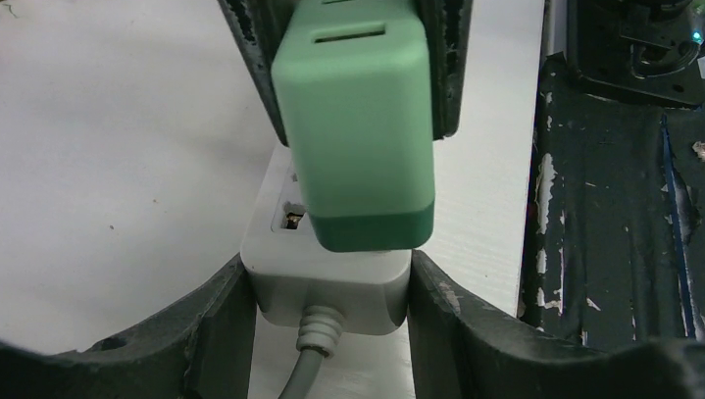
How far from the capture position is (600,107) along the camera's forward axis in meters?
0.236

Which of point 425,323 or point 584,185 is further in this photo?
point 584,185

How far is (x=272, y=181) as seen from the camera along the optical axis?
126 mm

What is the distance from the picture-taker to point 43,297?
6.28 inches

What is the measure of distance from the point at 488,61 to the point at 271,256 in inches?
7.71

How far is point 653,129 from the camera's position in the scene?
0.228 metres

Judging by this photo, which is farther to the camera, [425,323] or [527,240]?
[527,240]

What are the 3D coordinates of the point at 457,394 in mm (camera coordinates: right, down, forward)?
(21, 39, 85)

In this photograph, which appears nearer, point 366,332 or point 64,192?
point 366,332

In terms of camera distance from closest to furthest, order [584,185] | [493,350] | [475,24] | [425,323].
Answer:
[493,350] → [425,323] → [584,185] → [475,24]

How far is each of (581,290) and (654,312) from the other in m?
0.029

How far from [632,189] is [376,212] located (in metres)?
0.180

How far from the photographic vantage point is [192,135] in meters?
0.206

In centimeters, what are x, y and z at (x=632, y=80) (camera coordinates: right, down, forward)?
(15.4, -6.5, 23.7)

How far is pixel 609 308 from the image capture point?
0.174m

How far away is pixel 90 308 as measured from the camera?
0.521ft

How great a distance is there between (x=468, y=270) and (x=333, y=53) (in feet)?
0.444

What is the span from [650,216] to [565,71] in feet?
0.318

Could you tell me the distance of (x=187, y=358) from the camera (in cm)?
7.3

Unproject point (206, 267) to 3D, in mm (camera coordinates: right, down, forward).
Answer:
(-60, 28, 171)

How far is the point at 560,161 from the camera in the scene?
214 millimetres

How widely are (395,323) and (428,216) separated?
53 mm

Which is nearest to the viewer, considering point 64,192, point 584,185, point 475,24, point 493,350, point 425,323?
point 493,350
